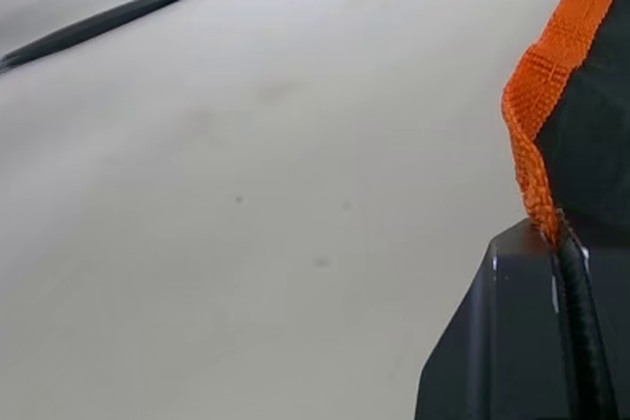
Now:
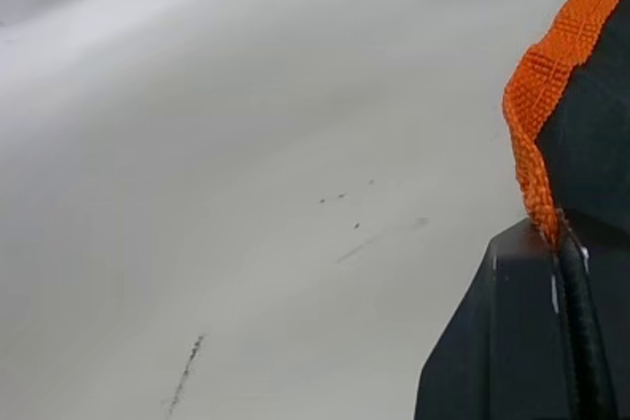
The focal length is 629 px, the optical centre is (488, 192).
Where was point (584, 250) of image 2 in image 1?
on the gripper
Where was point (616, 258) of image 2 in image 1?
on the gripper
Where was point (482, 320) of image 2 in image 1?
on the gripper
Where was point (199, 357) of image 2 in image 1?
out of view
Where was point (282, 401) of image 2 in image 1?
out of view
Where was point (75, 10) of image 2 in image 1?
out of view
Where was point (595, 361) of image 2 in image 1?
on the gripper
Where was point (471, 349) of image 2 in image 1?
on the gripper
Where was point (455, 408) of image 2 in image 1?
on the gripper
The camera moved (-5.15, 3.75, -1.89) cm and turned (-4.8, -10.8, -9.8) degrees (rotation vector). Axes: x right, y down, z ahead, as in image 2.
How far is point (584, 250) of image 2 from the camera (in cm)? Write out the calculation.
In image 1: it moves with the camera, so can't triangulate
Depth ~ 7.4 cm
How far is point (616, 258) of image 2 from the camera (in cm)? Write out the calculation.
In image 1: it moves with the camera, so can't triangulate
Depth ~ 7.3 cm
